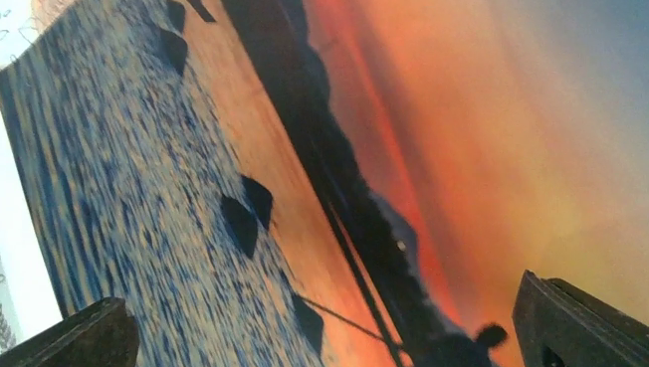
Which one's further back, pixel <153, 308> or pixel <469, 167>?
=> Pixel <153, 308> lies farther out.
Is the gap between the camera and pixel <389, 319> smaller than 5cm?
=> no
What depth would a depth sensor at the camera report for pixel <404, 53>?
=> It's about 10.8cm away.
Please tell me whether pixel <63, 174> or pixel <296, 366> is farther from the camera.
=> Pixel <63, 174>, by depth.
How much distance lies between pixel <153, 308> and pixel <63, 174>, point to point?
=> approx 6.0cm
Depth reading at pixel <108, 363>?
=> That's 8.3cm.
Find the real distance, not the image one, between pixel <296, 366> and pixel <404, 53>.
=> Looks like 8.8cm.
